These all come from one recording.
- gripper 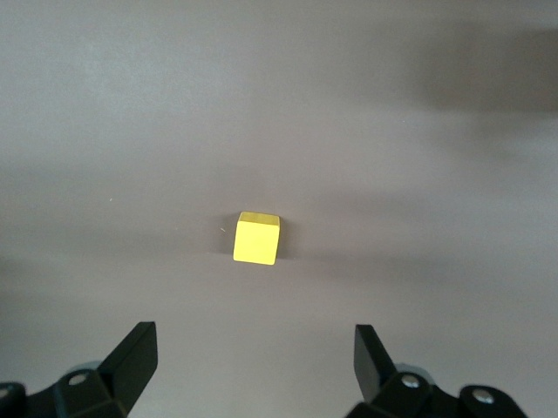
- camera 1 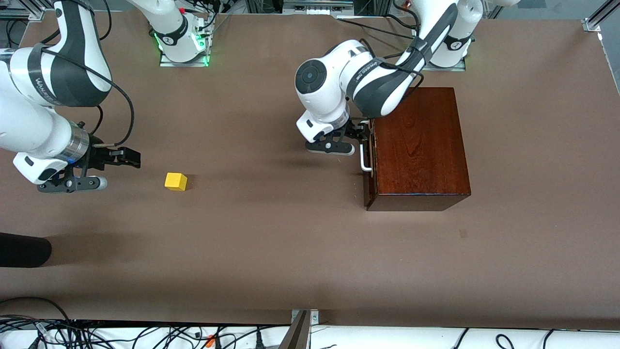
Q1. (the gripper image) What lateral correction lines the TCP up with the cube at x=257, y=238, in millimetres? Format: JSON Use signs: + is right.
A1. {"right_mm": -14}

